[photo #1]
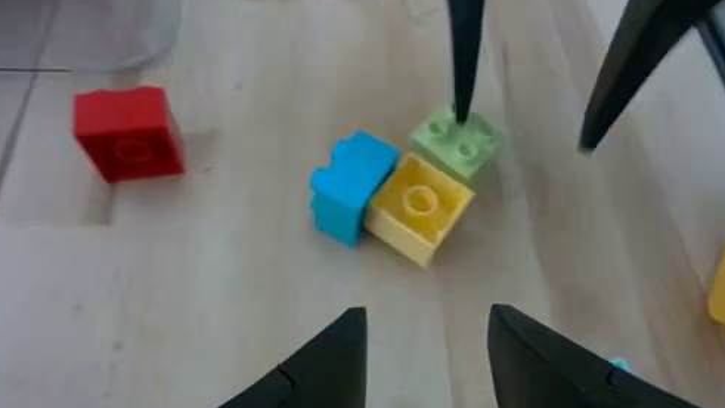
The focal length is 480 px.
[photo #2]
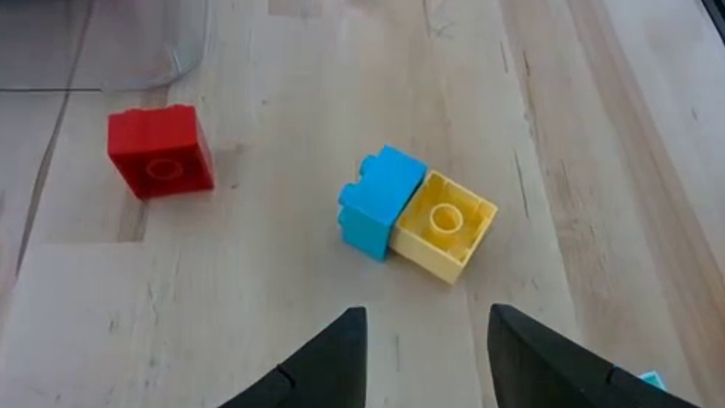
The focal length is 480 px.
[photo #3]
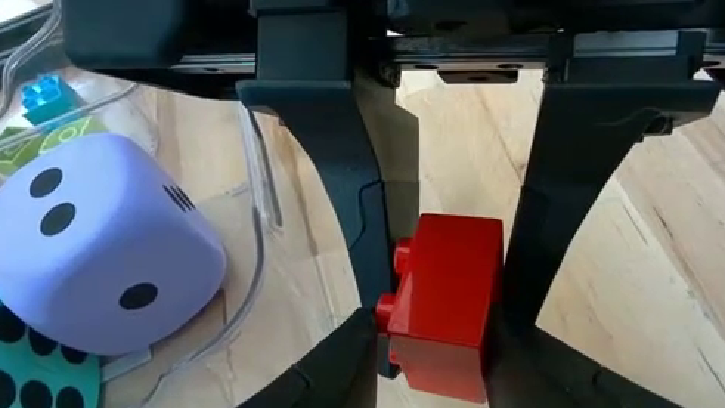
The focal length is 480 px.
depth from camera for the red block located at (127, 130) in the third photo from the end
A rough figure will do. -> By my estimate, the red block located at (127, 130) in the third photo from the end is 174 millimeters from the camera.
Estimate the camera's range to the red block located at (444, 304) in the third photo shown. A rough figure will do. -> The red block located at (444, 304) in the third photo shown is at a depth of 96 millimeters.
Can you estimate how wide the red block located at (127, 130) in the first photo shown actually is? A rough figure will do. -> To fit around the red block located at (127, 130) in the first photo shown, the fingers should spread 33 millimeters.
